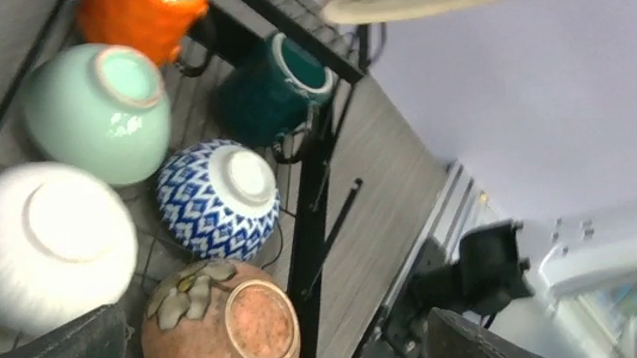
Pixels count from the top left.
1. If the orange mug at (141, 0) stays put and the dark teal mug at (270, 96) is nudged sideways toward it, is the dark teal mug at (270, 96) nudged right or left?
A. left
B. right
A.
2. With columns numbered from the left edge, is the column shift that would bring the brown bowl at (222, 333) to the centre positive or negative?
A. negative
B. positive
B.
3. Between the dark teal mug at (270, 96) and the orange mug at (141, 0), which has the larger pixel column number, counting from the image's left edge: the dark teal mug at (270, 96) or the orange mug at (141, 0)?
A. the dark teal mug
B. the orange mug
A.
